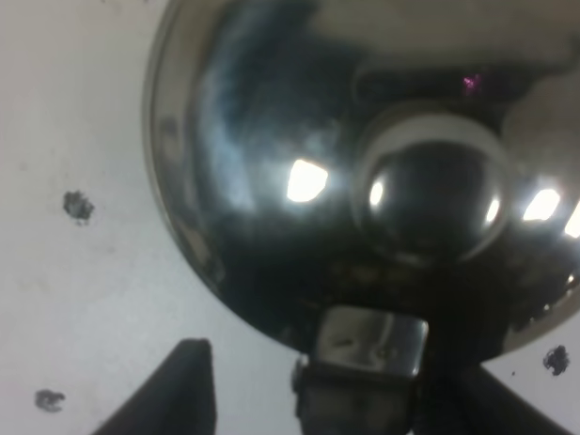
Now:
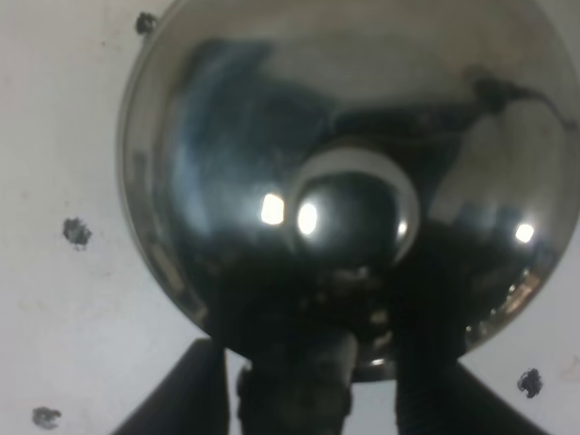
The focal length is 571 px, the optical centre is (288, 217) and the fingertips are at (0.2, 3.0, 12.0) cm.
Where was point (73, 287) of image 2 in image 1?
[76, 265]
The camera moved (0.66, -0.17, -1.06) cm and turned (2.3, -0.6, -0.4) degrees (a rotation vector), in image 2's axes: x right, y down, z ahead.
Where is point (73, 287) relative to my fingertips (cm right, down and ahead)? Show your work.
Same point in image 1: (76, 265)
Lens distortion: small
Without the rotation = (76, 265) rotated by (-2.3, 0.6, 0.4) degrees = (82, 286)
Shift in x = 82 - 73 = 9 px, too small to triangulate
Depth ≈ 19.6 cm
Right of the camera = (x - centre x) * depth / focal length = (73 - 288) * 19.6 / 571 = -7.4 cm
Down from the camera = (y - centre y) * depth / focal length = (287 - 217) * 19.6 / 571 = 2.4 cm
From the fingertips = (right, down, depth) - fingertips = (-7.4, 2.4, 19.6) - (0.2, 3.0, 12.0) = (-7.6, -0.6, 7.6) cm
Between the fingers? no
